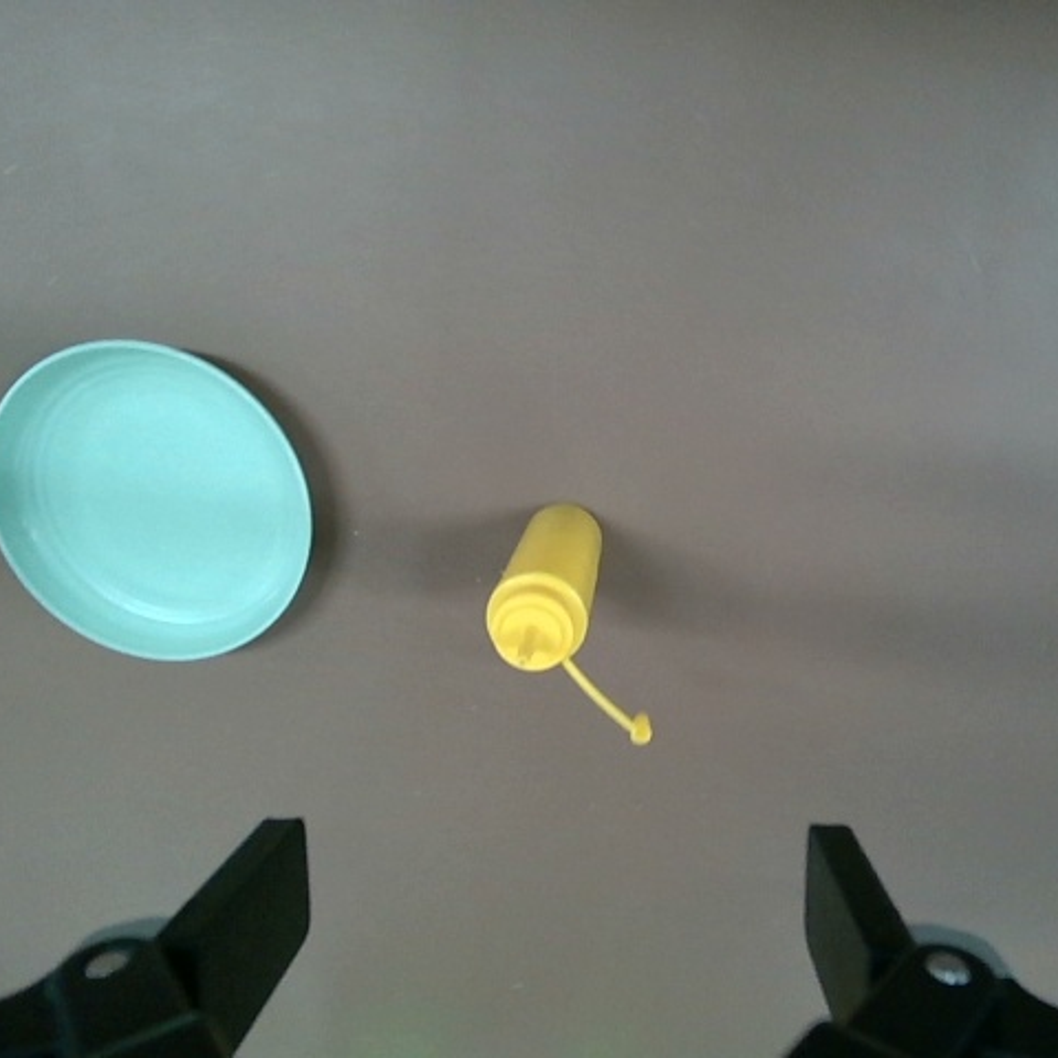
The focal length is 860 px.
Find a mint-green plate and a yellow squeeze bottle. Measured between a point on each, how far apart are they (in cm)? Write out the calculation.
Mint-green plate: at (146, 505), depth: about 52.4 cm
Yellow squeeze bottle: at (538, 607), depth: about 38.8 cm
Difference across the image: about 26.1 cm
Depth difference = 52.4 - 38.8 = 13.6 cm
Distance = sqrt(difference across the image^2 + depth difference^2) = sqrt(26.1^2 + 13.6^2) = 29.4 cm
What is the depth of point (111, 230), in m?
0.482
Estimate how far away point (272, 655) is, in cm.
56.0
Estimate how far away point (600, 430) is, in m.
0.508
